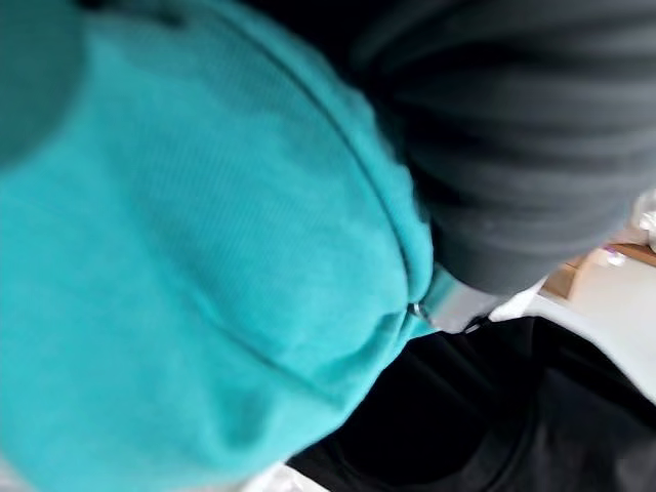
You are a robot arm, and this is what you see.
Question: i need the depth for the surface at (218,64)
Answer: 6.0cm

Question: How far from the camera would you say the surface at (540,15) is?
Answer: 5.2cm

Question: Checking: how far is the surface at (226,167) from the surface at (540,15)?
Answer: 6.3cm

